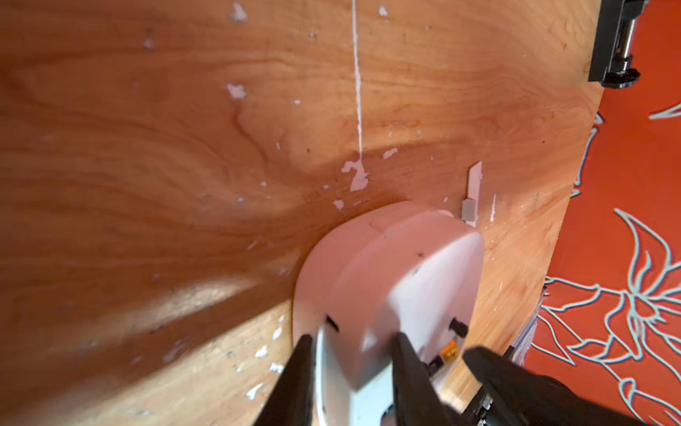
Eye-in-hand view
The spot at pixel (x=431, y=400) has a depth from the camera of 7 cm.
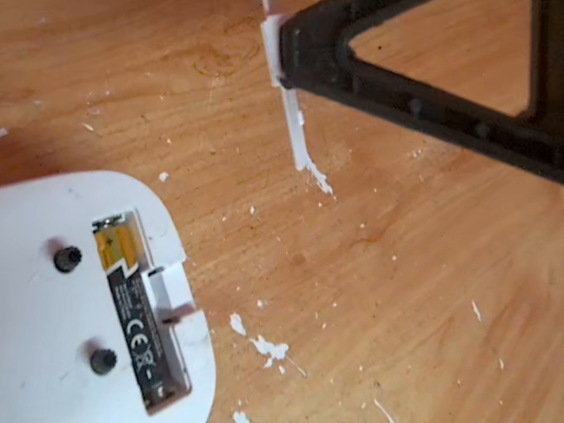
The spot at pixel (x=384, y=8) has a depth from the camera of 15 cm.
